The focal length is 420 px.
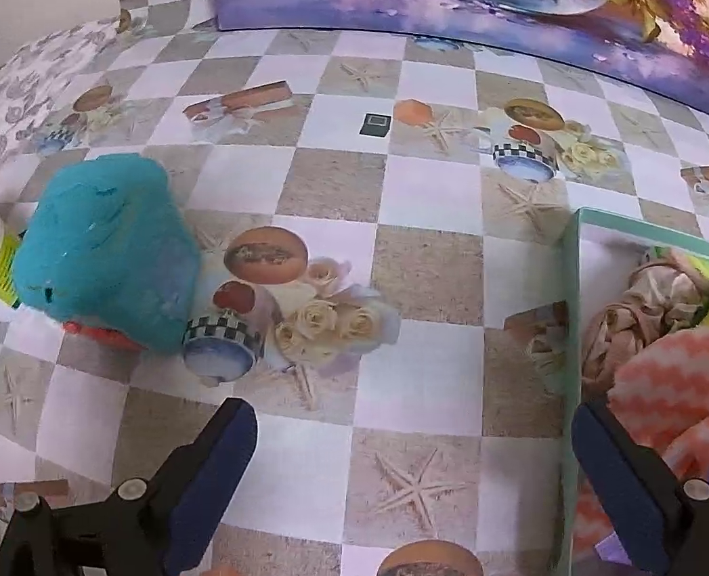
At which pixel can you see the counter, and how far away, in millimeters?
(427, 258), 247 millimeters

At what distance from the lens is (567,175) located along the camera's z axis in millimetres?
277

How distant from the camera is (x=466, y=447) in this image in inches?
7.79

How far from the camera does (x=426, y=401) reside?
21.0 centimetres

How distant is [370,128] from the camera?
0.978 feet

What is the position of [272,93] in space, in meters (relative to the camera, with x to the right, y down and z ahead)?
(-0.074, -0.164, 0.322)

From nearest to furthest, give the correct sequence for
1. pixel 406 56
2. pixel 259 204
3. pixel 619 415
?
pixel 619 415 → pixel 259 204 → pixel 406 56

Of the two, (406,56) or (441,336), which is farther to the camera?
(406,56)

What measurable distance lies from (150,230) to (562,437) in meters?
0.232

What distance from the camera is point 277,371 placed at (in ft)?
0.723

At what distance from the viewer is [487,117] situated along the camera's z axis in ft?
0.996

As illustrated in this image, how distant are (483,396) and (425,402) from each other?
0.104 feet

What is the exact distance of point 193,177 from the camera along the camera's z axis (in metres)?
0.283

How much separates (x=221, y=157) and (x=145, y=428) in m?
0.196

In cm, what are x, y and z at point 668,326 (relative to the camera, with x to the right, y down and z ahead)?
(17.8, 2.2, 18.7)

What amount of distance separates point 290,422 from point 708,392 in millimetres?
212

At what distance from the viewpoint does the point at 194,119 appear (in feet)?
1.029

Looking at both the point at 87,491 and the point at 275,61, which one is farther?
the point at 275,61
